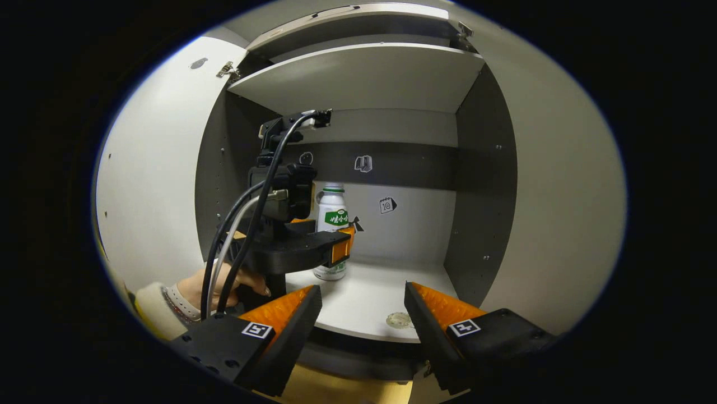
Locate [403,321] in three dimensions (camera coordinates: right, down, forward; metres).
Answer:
(0.062, 0.184, 0.197)

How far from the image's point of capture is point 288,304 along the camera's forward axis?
0.104 metres

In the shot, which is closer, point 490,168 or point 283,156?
point 490,168

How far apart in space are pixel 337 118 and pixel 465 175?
1.168ft

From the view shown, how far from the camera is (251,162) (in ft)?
1.242

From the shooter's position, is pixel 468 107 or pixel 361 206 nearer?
pixel 468 107

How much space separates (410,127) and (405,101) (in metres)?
0.075

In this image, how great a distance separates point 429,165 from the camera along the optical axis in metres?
0.378

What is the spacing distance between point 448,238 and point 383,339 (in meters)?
0.299

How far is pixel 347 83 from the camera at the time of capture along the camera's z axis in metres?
0.289

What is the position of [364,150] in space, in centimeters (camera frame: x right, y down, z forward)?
(1.1, -15.3, 41.3)

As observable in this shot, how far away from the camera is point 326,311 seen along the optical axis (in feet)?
0.711

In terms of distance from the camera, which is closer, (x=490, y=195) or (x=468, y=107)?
(x=490, y=195)

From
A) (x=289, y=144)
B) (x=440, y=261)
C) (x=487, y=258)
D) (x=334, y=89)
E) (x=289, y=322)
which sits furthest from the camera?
(x=289, y=144)

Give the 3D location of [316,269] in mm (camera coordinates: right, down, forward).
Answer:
(-81, 134, 313)

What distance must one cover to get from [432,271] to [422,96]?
44.7cm

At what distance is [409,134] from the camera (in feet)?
1.259

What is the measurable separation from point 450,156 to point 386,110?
208 millimetres

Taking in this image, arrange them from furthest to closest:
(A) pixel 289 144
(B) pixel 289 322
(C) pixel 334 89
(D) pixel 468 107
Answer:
(A) pixel 289 144, (C) pixel 334 89, (D) pixel 468 107, (B) pixel 289 322

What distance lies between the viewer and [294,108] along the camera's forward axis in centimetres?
40.7

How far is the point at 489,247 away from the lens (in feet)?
0.564

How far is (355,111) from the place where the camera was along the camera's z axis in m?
0.414

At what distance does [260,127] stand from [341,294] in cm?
48.1
